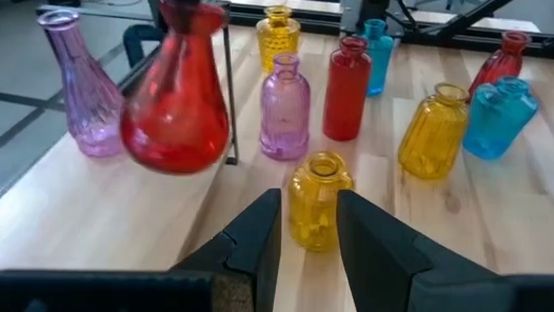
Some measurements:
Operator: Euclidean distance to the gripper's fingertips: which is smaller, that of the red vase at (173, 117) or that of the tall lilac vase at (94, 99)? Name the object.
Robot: The red vase
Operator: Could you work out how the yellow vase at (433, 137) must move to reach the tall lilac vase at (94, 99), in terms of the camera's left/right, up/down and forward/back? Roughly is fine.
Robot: 360 mm left, 38 mm up, 36 mm back
